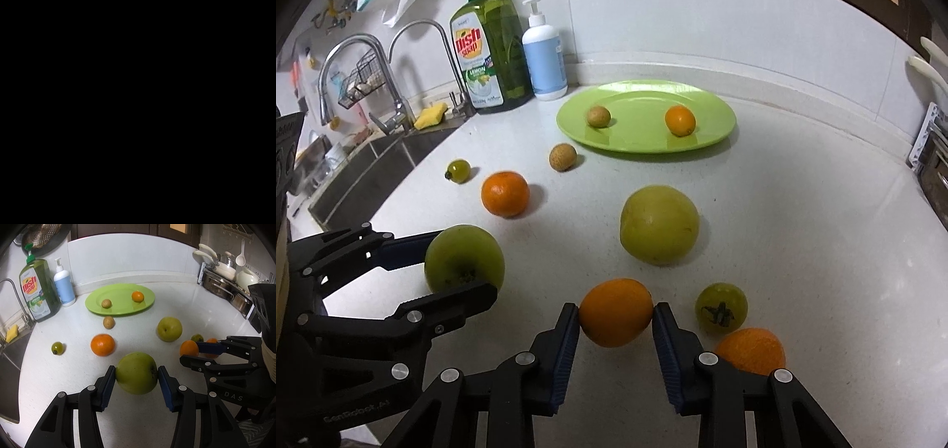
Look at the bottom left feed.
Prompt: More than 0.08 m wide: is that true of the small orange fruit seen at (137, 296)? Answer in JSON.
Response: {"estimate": false}

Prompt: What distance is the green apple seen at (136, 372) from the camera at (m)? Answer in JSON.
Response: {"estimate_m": 0.095}

